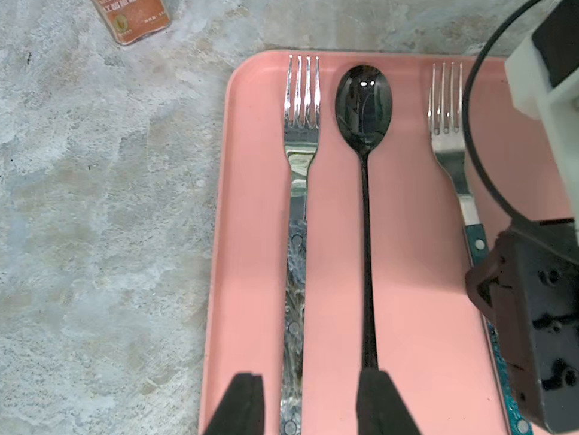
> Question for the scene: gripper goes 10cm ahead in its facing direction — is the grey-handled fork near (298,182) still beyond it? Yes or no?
yes
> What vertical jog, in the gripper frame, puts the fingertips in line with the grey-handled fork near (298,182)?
down 4.2cm
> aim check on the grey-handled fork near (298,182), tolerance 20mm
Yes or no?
no
